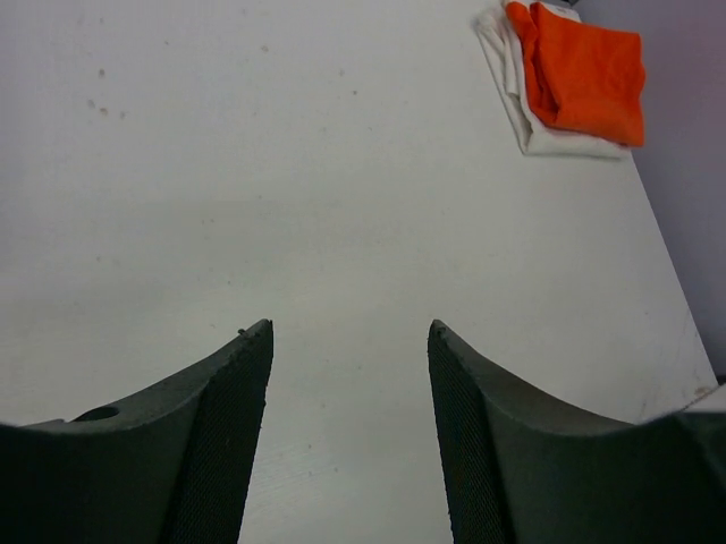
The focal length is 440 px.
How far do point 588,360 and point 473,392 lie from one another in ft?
1.854

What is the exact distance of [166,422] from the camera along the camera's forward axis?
7.0 centimetres

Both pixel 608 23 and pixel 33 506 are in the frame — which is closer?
pixel 33 506

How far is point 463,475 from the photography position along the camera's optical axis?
9.7 centimetres

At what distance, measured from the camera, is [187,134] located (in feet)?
1.339

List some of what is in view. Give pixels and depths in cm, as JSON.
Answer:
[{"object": "folded white t-shirt", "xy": [507, 85], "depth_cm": 63.7}, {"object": "folded orange t-shirt", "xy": [590, 68], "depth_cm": 67.7}]

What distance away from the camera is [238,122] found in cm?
43.5

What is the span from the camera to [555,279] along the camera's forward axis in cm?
59.1

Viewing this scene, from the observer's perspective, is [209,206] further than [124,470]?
Yes

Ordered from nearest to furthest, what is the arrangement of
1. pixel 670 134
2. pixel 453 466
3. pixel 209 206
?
pixel 453 466 < pixel 209 206 < pixel 670 134

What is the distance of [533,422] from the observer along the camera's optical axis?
70mm

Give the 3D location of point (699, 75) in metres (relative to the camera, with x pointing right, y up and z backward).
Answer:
(0.531, 0.323, -0.705)

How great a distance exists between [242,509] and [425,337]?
14.51 inches

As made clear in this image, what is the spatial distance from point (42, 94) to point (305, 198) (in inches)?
9.21

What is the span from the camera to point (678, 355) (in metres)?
0.679

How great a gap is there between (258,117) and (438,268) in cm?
25.1

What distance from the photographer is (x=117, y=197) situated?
1.201 feet

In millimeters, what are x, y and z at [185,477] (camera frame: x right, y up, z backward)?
(-33, -36, -77)
